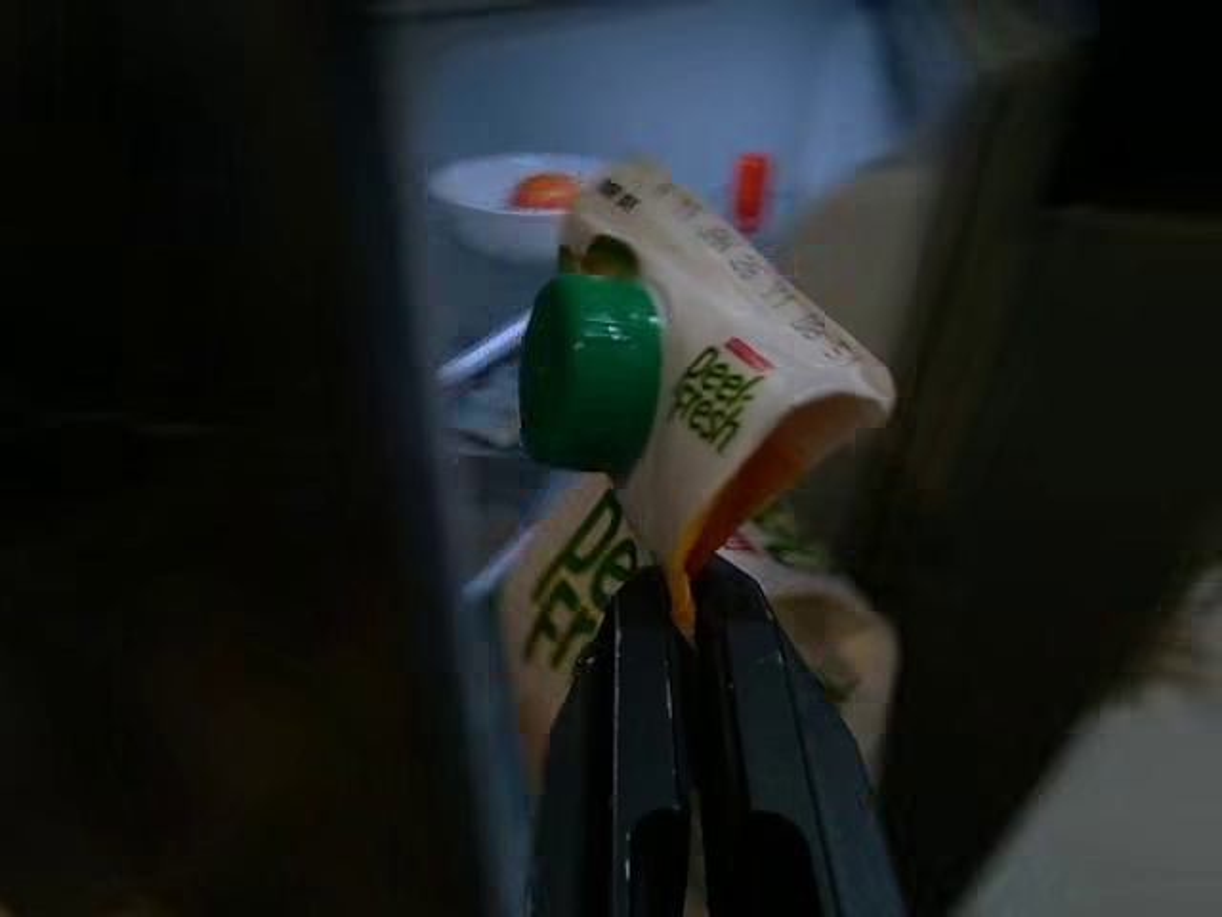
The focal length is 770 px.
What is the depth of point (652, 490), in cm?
10.0
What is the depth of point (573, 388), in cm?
9.8
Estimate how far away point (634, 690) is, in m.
0.077
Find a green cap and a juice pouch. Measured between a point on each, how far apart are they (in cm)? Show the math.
Green cap: pixel (592, 348), depth: about 9.8 cm
Juice pouch: pixel (684, 377), depth: about 9.7 cm
Gap across the image: about 1.2 cm
Depth gap = 9.8 - 9.7 = 0.1 cm
Total distance = sqrt(gap across the image^2 + depth gap^2) = sqrt(1.2^2 + 0.1^2) = 1.2 cm
